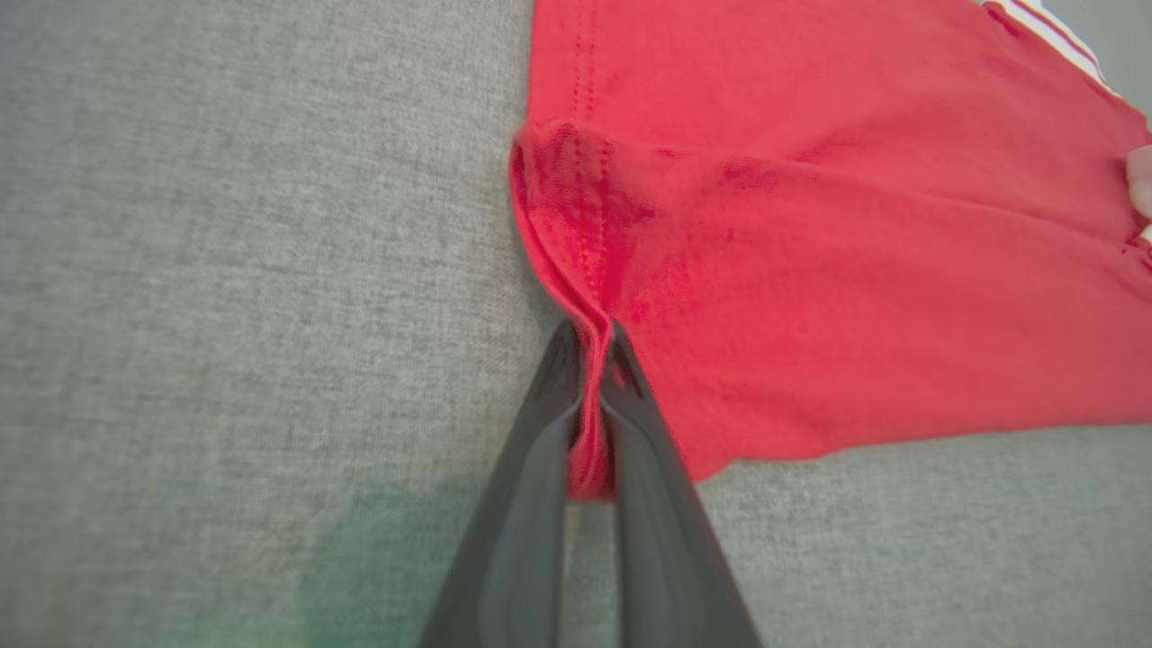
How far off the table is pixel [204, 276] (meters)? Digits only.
0.000
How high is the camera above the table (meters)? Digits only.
0.087
